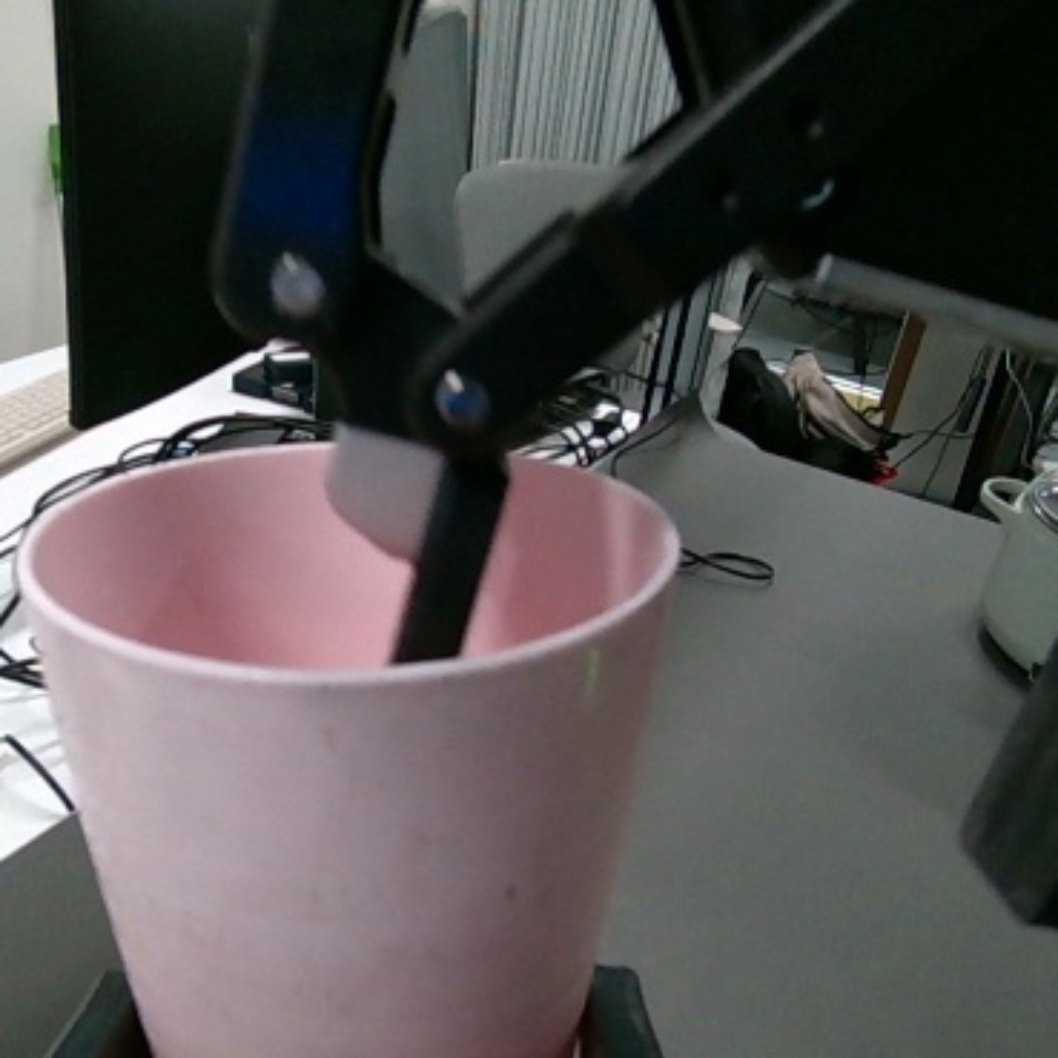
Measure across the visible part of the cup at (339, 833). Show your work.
Actual size ≈ 5.5 cm
Opposite edges: (80, 811), (614, 857)
Size in the image = sqrt((614 - 80)^2 + (857 - 811)^2) = 536 px
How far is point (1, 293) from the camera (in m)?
2.498
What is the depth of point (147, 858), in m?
0.106
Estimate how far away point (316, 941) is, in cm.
10.5
